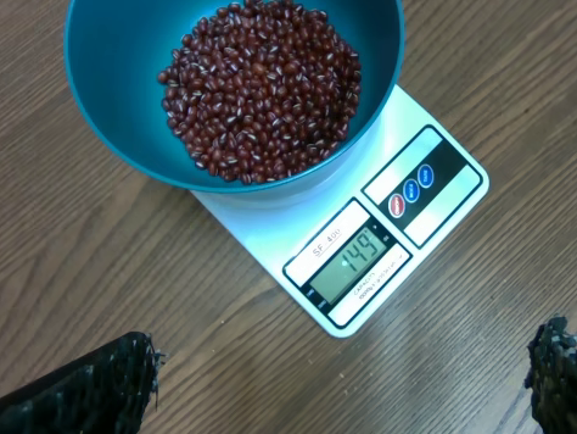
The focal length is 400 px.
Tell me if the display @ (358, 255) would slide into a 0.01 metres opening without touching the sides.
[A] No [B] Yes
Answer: [A] No
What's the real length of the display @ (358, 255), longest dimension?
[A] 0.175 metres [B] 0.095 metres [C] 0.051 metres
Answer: [C] 0.051 metres
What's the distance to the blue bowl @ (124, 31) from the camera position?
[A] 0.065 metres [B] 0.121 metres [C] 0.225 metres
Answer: [C] 0.225 metres
